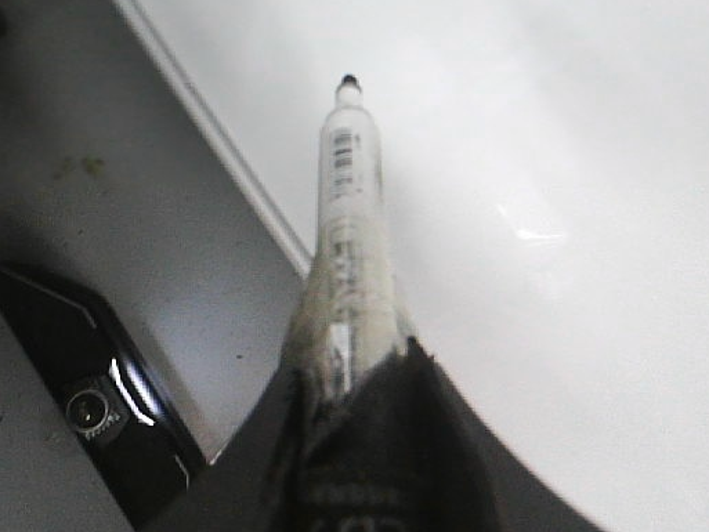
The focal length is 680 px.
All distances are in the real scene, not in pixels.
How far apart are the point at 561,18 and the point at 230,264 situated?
2.925 ft

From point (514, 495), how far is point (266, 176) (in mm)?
361

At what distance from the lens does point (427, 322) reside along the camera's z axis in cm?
37.7

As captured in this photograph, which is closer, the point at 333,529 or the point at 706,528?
the point at 333,529

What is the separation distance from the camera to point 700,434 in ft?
0.987

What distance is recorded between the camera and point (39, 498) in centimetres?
72.6

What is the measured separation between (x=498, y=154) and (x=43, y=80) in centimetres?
103.0

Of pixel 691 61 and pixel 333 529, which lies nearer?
pixel 333 529

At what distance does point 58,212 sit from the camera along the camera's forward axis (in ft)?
3.569

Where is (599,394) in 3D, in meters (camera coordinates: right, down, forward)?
(0.114, 0.060, 0.325)

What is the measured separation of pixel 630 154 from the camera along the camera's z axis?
27.6 centimetres

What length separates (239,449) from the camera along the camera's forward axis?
0.087m

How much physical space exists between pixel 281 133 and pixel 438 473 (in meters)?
0.337

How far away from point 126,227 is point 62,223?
9.8cm

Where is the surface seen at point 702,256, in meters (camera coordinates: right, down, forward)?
(0.138, -0.004, 0.273)

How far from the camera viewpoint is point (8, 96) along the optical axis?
111.2 cm

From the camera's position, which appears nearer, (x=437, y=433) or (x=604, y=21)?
(x=437, y=433)

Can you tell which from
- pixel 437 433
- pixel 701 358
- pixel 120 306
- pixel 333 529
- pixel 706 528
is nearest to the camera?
pixel 333 529

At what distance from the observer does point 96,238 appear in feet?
3.576

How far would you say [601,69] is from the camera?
272mm

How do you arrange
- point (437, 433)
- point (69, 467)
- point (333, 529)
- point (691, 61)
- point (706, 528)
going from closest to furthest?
point (333, 529) < point (437, 433) < point (691, 61) < point (706, 528) < point (69, 467)

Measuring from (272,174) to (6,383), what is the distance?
53.5 centimetres

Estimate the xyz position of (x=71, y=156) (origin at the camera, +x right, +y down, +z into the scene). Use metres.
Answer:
(-0.463, -0.179, 1.106)
